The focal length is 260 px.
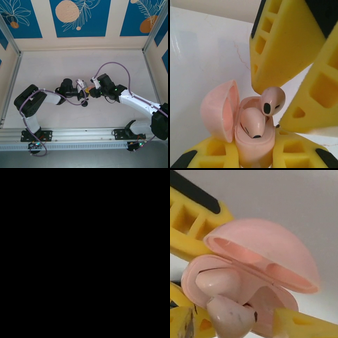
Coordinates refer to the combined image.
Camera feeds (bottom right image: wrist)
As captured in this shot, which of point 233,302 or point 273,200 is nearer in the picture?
point 233,302

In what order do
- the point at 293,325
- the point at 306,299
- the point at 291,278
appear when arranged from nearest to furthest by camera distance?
the point at 293,325
the point at 291,278
the point at 306,299

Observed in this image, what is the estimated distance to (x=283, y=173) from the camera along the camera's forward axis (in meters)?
0.226

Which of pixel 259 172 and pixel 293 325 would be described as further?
pixel 259 172

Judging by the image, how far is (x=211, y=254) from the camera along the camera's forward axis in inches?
3.96

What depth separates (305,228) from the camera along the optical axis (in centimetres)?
21.8

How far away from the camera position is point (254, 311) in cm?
9.5

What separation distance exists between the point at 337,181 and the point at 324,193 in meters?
0.016

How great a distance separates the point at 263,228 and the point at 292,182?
148mm

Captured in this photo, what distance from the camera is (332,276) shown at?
0.211 meters

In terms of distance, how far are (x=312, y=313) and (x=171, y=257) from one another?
5.01 inches

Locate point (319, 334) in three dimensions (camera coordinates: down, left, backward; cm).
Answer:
(2.2, -1.8, -7.5)

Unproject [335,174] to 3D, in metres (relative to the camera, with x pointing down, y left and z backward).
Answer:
(-0.069, -0.070, -0.221)

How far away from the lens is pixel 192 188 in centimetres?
10.0

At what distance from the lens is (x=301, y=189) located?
0.223m

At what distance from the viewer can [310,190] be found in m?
0.222

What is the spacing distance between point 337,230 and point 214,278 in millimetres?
150
